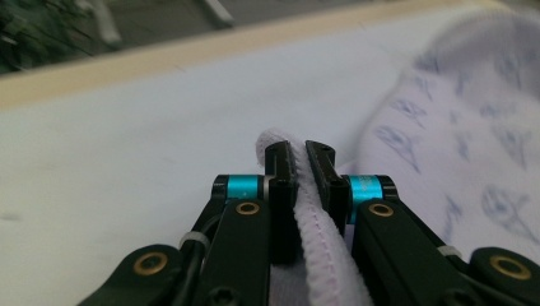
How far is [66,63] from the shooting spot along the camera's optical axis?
1.237 m

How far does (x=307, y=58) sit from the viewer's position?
0.833 feet

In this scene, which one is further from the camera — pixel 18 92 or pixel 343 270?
pixel 18 92

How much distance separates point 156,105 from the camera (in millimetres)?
202

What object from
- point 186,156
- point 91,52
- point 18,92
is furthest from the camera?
point 91,52

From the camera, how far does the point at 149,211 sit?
0.490 ft

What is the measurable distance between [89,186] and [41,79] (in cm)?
14.6

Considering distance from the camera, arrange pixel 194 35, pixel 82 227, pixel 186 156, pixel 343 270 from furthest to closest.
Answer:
pixel 194 35 > pixel 186 156 > pixel 82 227 > pixel 343 270

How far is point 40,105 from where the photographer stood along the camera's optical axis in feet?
0.632

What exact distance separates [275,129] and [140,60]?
15.5 cm

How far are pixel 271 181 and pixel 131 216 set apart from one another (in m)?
0.099

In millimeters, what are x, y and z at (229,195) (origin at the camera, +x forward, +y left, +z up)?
(85, 12, -14)

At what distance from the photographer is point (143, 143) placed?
0.584 feet

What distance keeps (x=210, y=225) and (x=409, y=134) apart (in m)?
0.170

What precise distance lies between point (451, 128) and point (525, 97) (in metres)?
0.079

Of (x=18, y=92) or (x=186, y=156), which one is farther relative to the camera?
(x=18, y=92)

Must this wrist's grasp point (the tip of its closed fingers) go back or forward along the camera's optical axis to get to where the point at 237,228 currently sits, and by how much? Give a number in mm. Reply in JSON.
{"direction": "back", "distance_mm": 48}

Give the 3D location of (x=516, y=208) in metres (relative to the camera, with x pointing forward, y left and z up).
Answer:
(0.163, -0.148, -0.034)

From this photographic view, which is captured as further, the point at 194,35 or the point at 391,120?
the point at 194,35

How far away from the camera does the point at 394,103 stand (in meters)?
0.217

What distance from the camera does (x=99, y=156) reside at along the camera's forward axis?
169mm

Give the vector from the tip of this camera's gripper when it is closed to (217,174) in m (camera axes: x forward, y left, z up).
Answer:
(0.055, 0.042, -0.007)

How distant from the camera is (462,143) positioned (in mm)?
194

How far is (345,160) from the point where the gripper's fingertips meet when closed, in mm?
79

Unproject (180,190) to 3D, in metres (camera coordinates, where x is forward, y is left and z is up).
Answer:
(0.159, 0.051, -0.022)

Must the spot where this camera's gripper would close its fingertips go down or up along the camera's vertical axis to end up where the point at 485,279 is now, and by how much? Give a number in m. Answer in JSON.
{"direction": "down", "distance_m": 0.019}
